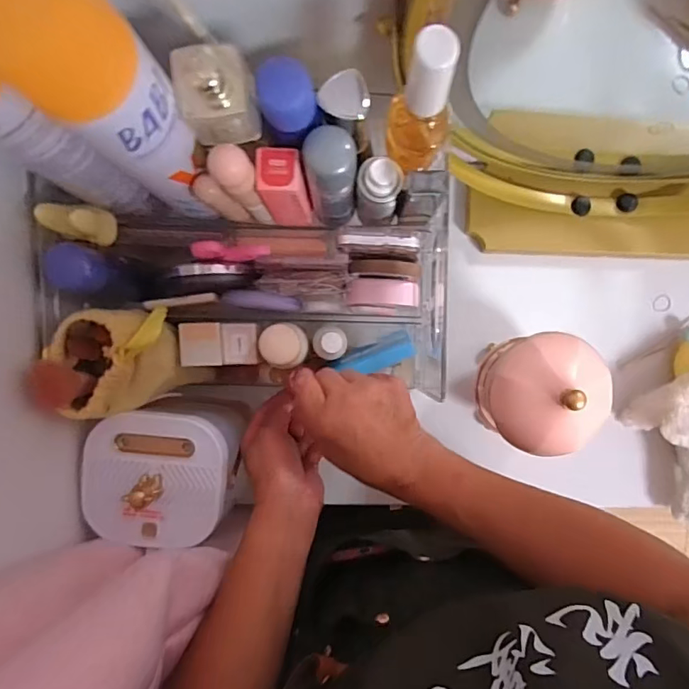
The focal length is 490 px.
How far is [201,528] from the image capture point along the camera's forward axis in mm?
422

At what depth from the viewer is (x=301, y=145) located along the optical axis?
342mm

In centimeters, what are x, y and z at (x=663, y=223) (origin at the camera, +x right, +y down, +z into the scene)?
(35.0, -12.9, 53.1)

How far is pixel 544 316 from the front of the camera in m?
0.57

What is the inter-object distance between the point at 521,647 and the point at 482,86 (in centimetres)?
60.8

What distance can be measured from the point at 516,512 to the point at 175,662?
27.6 centimetres

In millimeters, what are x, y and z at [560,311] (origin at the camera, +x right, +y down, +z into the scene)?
(255, -36, 566)

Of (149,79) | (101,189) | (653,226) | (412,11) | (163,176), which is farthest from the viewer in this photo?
(653,226)

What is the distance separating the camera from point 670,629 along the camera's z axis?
20.9 centimetres

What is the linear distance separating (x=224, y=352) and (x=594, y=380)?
333 millimetres

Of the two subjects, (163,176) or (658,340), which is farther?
(658,340)

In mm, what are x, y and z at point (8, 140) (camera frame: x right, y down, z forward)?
(-179, -106, 296)

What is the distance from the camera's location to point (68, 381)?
378mm

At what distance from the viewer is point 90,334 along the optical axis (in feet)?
1.28

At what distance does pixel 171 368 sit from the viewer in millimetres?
459

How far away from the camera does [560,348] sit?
1.376 feet

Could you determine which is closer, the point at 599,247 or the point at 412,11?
the point at 412,11

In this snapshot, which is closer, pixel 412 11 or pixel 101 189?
pixel 412 11

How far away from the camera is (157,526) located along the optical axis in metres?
0.42

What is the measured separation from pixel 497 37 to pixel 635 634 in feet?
2.01

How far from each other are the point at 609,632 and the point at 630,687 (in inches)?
1.23

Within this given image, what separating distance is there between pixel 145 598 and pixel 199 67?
0.30 metres

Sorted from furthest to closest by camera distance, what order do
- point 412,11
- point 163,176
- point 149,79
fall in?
point 163,176
point 412,11
point 149,79
